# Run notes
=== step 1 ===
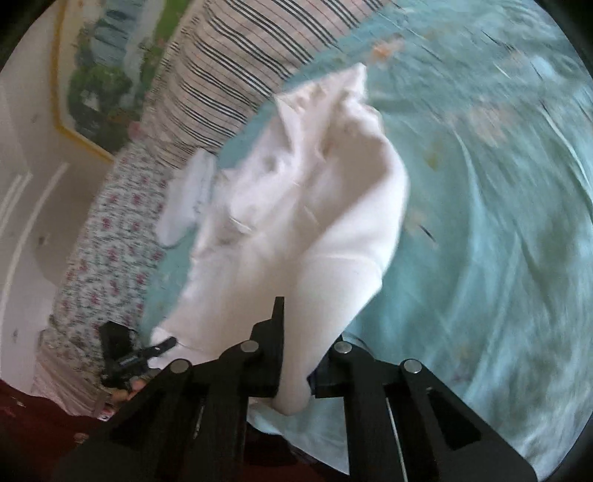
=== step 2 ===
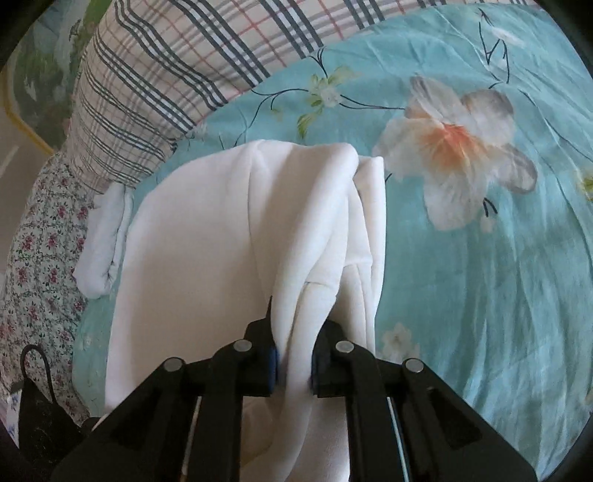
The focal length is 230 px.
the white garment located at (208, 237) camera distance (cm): 14
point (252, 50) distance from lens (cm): 20
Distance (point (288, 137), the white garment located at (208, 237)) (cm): 12
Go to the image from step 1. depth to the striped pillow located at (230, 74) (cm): 49
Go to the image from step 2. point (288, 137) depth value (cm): 19
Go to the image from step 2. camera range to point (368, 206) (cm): 10
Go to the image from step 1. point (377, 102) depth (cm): 23
